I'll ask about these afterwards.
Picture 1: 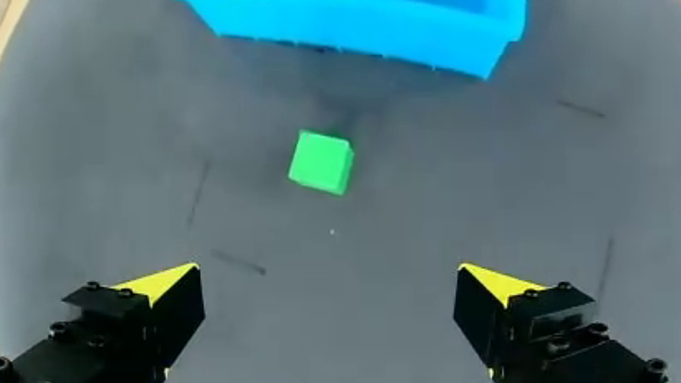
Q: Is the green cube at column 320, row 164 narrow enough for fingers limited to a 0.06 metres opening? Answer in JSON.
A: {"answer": true}
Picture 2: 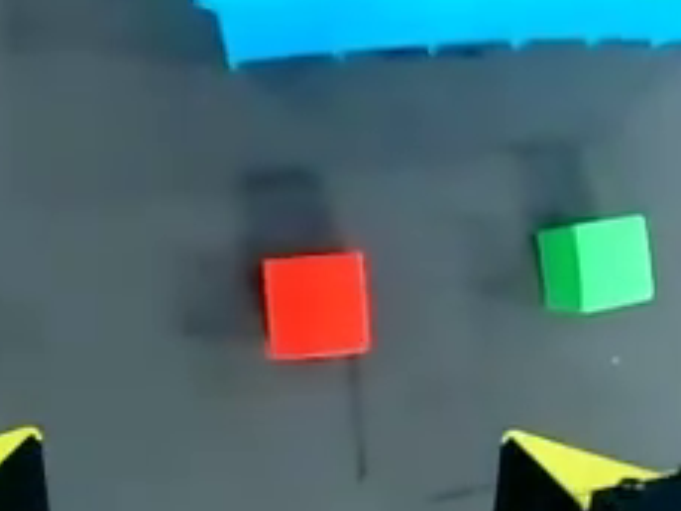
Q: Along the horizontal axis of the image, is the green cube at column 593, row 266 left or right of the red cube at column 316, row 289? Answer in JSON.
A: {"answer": "right"}
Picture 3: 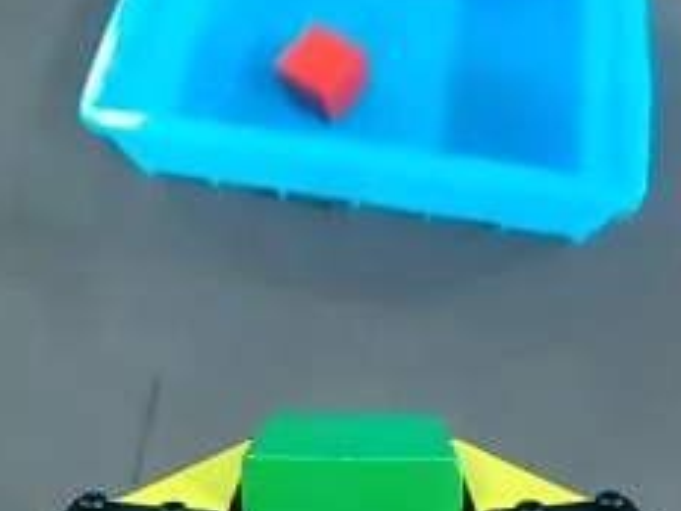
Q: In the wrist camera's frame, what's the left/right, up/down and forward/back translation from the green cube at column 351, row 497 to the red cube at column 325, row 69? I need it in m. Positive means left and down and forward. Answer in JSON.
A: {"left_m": 0.018, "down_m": -0.112, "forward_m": 0.189}
